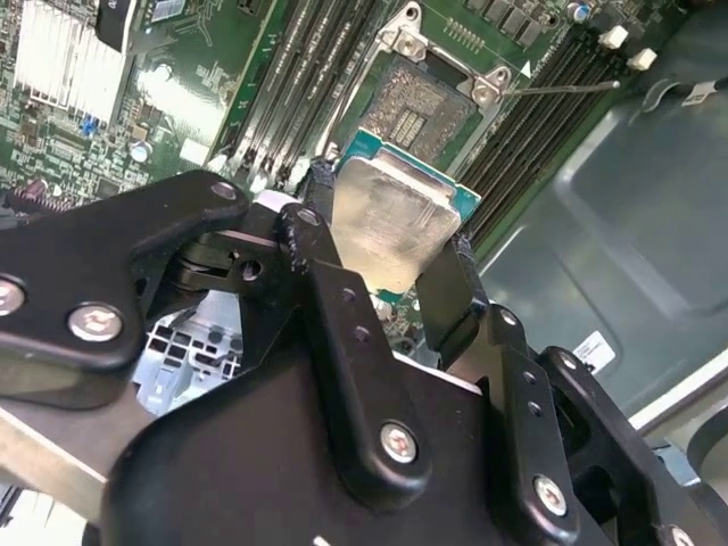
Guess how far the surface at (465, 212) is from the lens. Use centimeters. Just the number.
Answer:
14.5
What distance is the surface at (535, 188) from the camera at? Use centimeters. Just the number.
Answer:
26.3
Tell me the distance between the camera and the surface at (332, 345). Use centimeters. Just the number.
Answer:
7.5
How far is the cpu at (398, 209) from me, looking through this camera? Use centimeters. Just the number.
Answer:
14.0
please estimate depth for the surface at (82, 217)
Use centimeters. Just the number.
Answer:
7.5
